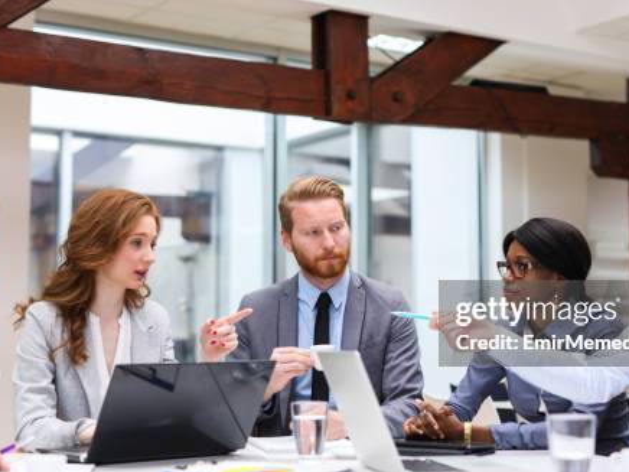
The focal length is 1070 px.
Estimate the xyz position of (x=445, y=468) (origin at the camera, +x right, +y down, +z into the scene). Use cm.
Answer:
(26, 47, 215)

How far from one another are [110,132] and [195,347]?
1696 millimetres

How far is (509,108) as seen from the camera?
20.8ft

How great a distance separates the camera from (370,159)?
26.1 feet

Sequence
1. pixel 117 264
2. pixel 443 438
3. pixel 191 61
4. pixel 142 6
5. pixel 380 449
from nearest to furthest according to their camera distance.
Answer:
pixel 380 449 < pixel 443 438 < pixel 117 264 < pixel 191 61 < pixel 142 6

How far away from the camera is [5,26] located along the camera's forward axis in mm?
4691

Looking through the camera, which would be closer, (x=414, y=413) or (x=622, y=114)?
(x=414, y=413)

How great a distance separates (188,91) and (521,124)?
2222 millimetres

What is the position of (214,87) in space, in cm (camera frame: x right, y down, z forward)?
(-49, -72, 523)

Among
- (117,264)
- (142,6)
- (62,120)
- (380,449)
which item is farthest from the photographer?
(62,120)

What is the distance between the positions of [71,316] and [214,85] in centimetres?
239

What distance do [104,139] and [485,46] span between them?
3150 mm

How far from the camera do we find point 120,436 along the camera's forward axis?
2364mm

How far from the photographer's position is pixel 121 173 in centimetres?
798

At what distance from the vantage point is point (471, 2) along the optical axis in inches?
230

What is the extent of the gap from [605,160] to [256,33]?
7.60ft

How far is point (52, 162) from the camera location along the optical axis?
7.55m

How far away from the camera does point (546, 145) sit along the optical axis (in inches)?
313

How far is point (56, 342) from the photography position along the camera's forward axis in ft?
9.85

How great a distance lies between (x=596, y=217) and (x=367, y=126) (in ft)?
6.56

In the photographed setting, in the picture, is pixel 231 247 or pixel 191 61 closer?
pixel 191 61

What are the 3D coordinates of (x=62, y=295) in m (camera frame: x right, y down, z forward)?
(-0.72, 0.17, 3.09)

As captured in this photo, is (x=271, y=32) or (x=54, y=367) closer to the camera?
(x=54, y=367)
